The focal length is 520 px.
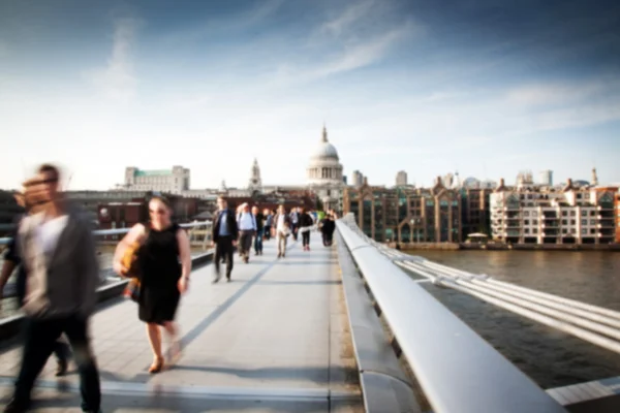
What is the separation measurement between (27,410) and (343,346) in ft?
7.12

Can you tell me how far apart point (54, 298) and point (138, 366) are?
119 centimetres

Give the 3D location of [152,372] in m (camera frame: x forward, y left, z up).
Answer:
(3.32, 1.01, -1.06)

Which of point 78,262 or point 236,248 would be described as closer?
point 78,262

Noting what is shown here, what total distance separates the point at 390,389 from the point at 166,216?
2.22 m

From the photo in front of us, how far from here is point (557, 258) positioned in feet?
232

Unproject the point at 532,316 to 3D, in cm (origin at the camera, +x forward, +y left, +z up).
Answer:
(254, -110, -54)

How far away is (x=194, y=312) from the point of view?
538cm

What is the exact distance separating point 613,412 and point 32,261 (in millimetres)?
2466

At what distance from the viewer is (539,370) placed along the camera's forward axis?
17.6 m

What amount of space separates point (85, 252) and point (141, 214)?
1.12 m

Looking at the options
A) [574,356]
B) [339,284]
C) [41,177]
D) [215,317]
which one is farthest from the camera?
[574,356]

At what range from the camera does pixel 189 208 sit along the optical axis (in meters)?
56.3

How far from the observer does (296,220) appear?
18.0 metres

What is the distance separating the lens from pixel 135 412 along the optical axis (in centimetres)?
265

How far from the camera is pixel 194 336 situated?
434cm

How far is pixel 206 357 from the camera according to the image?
12.1ft

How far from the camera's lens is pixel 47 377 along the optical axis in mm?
3215

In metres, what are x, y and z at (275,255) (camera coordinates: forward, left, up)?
(12.40, 0.83, -1.18)

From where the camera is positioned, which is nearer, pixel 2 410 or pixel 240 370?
pixel 2 410

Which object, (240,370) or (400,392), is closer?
(400,392)

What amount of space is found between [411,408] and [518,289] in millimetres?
1946

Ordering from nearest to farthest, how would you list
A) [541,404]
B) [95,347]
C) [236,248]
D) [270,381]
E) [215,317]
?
[541,404] < [270,381] < [95,347] < [215,317] < [236,248]
